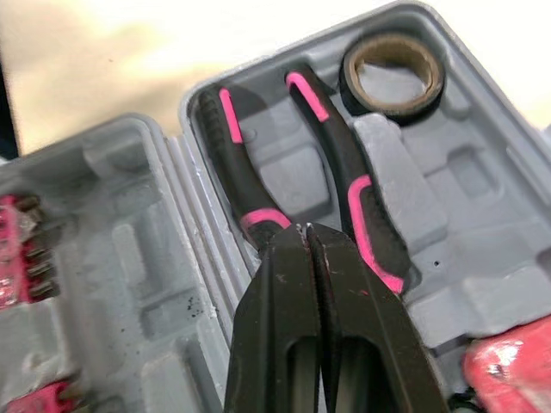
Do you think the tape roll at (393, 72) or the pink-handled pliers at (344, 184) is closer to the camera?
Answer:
The pink-handled pliers
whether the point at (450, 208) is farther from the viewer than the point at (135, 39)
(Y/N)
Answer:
N
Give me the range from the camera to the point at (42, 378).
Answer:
116 mm
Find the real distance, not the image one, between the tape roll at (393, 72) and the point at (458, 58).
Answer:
26 mm
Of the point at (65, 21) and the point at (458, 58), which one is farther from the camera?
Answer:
The point at (65, 21)
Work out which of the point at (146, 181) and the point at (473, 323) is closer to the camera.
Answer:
The point at (473, 323)
